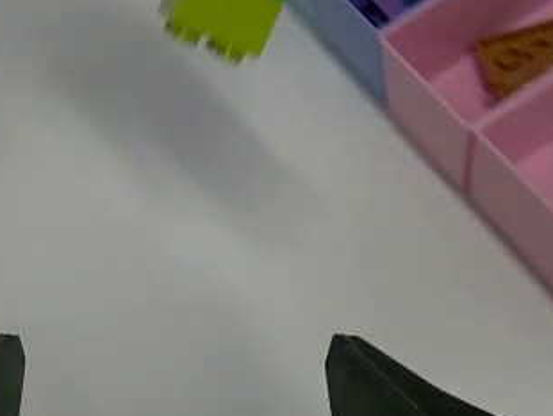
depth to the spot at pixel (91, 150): 48 cm
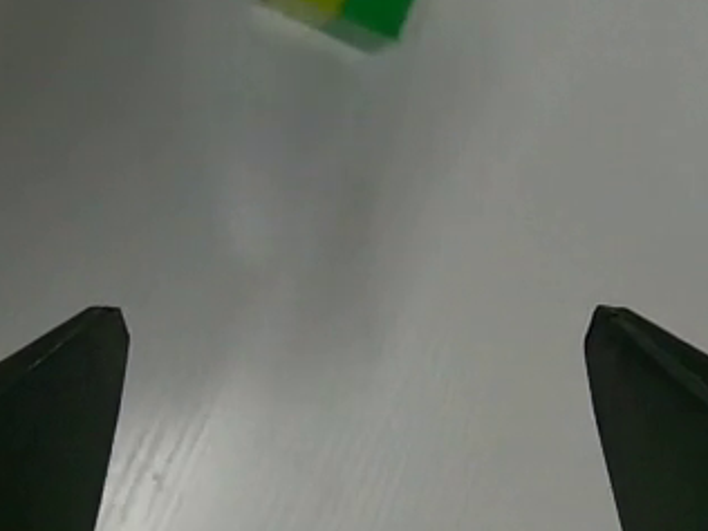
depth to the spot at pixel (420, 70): 28 cm
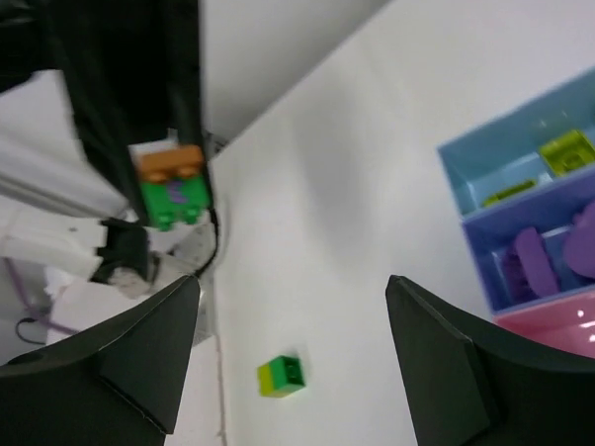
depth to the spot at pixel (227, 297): 55 cm
